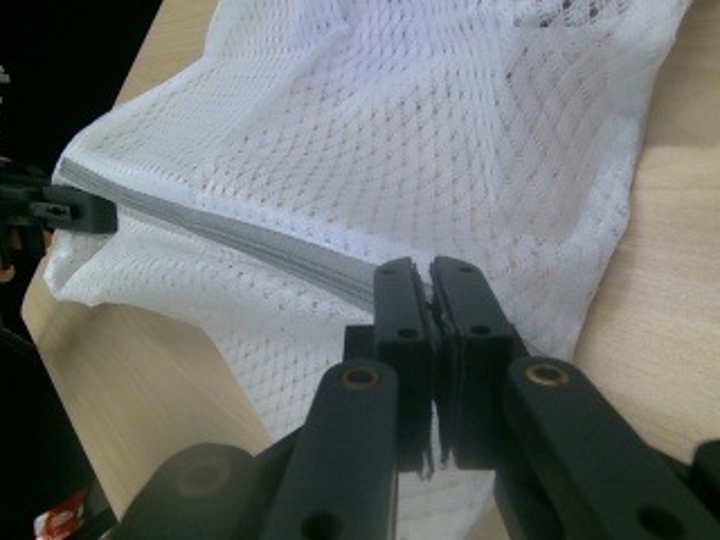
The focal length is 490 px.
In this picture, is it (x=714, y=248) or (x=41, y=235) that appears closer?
(x=714, y=248)

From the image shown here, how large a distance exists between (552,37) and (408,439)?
12.3 centimetres

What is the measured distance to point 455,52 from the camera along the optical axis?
172mm

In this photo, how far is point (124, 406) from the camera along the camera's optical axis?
30.3cm

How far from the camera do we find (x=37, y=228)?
0.270 m

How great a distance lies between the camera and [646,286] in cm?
13.2

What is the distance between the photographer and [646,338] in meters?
0.128

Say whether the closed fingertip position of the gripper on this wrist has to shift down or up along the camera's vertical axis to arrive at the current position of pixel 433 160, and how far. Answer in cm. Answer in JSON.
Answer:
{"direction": "up", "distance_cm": 4.3}

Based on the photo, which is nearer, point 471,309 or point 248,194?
point 471,309

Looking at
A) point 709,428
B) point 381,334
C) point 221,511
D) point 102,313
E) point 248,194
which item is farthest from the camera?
point 102,313

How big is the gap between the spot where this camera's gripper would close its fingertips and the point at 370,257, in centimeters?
2.2

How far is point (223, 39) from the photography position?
0.940ft

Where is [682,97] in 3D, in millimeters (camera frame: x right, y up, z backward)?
(94, 50, -138)

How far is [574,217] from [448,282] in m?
0.063

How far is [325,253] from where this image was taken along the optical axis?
0.462 ft

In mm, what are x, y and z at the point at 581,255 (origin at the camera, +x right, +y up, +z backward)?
(58, 4, -126)

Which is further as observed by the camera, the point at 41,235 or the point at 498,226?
the point at 41,235

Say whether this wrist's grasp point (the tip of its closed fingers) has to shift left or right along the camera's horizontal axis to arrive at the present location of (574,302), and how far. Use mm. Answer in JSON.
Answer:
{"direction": "right", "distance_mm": 42}

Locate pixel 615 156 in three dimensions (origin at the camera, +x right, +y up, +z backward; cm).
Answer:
(7.2, 3.2, -13.5)

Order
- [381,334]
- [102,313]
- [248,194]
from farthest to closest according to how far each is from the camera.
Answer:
[102,313]
[248,194]
[381,334]

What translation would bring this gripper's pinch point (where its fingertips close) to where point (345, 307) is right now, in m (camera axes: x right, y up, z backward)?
(-0.018, -0.005, -0.044)

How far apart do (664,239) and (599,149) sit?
31 mm

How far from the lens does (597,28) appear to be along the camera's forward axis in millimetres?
133

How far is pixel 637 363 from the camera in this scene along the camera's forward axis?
0.128 metres

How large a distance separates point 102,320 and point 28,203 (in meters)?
0.129

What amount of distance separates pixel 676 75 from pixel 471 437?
5.18 inches

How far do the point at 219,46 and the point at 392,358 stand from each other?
0.270 m
